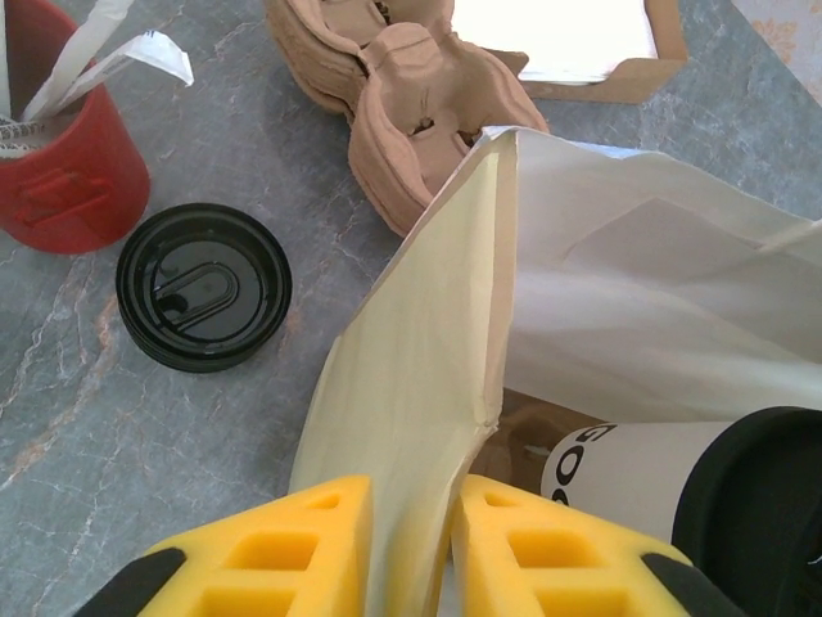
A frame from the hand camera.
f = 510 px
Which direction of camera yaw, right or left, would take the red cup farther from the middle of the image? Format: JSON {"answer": "right"}
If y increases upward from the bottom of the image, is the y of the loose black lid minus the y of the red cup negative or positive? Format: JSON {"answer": "negative"}
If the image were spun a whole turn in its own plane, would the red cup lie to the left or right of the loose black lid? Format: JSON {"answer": "left"}
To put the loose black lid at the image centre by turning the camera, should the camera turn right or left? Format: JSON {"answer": "left"}
